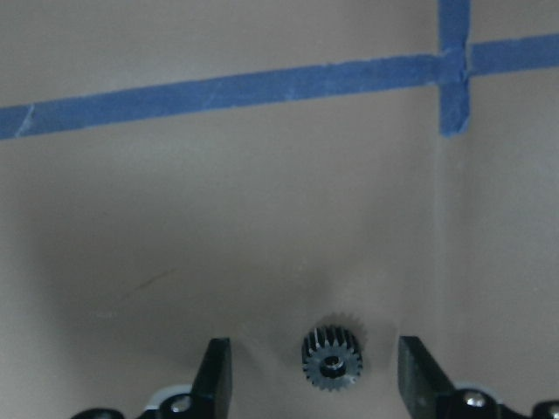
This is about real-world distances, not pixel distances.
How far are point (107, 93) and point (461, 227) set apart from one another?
0.128 meters

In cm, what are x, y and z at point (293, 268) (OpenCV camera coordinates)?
(0.4, 2.1, 14.6)

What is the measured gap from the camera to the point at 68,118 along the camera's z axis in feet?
0.437

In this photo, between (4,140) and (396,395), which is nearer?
(4,140)

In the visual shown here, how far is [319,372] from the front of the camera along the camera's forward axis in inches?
5.76

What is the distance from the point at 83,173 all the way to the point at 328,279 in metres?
0.093

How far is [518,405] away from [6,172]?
0.692ft

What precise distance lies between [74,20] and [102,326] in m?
0.107

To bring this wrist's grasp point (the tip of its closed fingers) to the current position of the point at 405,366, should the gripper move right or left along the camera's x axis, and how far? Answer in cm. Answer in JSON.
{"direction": "right", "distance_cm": 3.3}

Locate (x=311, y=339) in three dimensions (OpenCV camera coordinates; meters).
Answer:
(0.011, 0.047, 0.150)

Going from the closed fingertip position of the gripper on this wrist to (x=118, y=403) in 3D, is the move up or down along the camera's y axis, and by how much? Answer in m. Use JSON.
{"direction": "down", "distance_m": 0.020}

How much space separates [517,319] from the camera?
15.1cm

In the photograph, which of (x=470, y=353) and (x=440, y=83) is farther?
(x=470, y=353)

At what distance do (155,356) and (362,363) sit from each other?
0.258ft

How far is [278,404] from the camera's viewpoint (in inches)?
6.37

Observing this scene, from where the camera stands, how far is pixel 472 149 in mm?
135

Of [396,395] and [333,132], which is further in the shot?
[396,395]

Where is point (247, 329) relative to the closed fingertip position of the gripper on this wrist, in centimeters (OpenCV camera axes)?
(-2.5, -1.3, -0.7)

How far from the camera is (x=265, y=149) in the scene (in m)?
0.135

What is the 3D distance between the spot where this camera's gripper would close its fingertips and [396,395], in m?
0.036

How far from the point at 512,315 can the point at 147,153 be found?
0.144 metres

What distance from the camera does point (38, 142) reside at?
5.33 inches

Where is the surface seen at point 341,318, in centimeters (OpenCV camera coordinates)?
(2.2, 4.0, 15.2)

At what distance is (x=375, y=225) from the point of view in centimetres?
14.2

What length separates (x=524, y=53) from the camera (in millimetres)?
127
